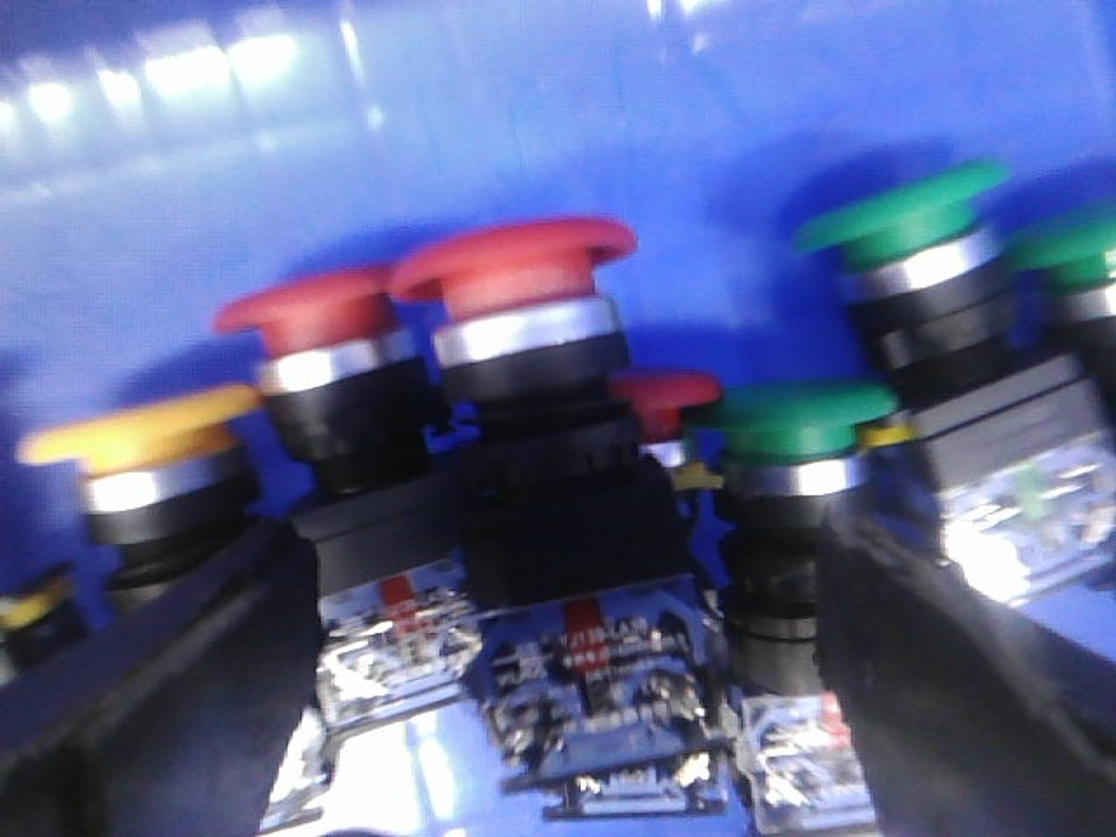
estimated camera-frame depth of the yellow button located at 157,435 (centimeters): 13.4
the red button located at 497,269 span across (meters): 0.011
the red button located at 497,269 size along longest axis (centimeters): 3.7
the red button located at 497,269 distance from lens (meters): 0.122
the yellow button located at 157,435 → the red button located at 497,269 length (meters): 0.060
